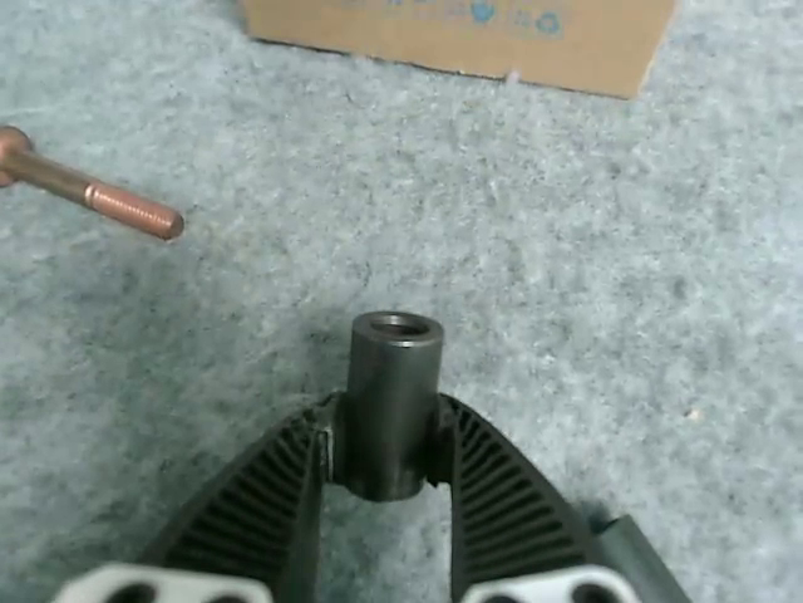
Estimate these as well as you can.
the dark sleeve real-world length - 0.039 m
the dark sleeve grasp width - 0.018 m
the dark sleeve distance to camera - 0.109 m
